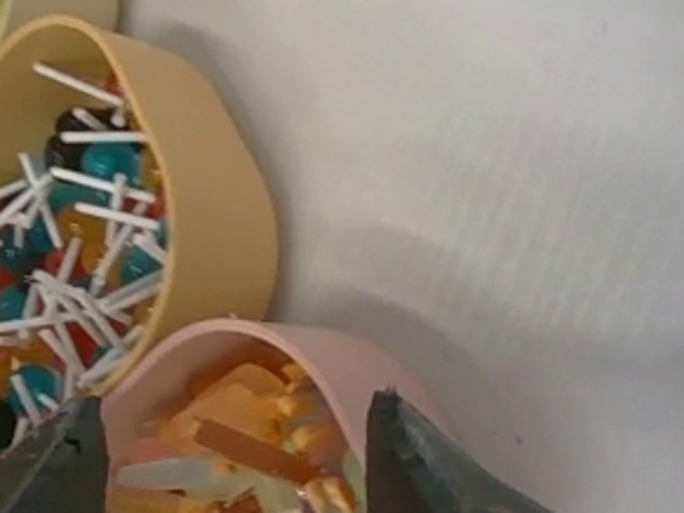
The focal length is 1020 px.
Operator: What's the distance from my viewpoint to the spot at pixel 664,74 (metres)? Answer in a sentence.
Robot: Seen from the camera, the spot at pixel 664,74 lies at a depth of 0.204 metres.
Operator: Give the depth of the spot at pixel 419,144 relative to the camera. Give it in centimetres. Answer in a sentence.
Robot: Along the camera's viewing axis, the spot at pixel 419,144 is 23.6 centimetres out.
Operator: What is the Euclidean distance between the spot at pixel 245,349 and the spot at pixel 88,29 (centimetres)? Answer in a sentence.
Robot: Measured in 3D, the distance from the spot at pixel 245,349 to the spot at pixel 88,29 is 8.9 centimetres.
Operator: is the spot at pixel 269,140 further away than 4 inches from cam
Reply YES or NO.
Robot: YES
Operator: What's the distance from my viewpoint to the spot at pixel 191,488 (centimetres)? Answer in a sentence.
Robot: From where the picture was taken, the spot at pixel 191,488 is about 24.3 centimetres away.
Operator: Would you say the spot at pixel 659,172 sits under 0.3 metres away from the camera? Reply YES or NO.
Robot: YES
